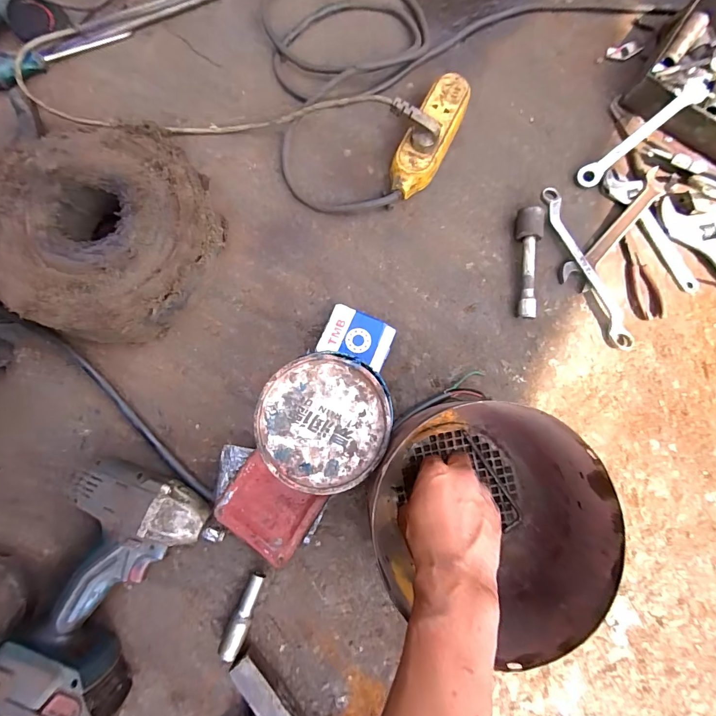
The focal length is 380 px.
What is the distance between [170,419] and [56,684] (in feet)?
0.789

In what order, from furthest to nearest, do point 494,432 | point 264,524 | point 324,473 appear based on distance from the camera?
point 494,432
point 264,524
point 324,473

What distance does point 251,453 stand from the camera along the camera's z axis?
0.441 m

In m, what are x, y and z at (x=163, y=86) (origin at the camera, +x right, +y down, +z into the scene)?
(-0.282, -0.393, 0.515)

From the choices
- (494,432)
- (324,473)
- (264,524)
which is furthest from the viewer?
(494,432)

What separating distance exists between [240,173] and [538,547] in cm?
58.4

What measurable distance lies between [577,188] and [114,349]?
25.31 inches

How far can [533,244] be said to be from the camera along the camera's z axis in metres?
0.487

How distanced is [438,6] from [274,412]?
64.2cm

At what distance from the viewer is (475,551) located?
32.0cm

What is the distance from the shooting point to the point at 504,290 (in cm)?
49.8

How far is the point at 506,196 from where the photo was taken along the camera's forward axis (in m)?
0.512

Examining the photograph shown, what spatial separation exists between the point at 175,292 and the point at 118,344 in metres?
0.120

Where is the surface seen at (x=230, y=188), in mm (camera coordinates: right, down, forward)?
(-174, -232, 498)

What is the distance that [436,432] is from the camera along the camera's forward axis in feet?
1.497

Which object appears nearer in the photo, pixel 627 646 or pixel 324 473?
pixel 324 473

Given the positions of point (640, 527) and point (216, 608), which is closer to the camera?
point (216, 608)

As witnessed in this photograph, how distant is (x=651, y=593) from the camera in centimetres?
45.0

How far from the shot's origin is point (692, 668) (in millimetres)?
441

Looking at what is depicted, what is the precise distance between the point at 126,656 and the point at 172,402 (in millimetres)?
257

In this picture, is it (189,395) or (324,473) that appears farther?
(189,395)

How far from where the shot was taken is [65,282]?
387mm

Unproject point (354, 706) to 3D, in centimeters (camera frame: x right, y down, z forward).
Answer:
(-0.4, 36.0, 41.4)
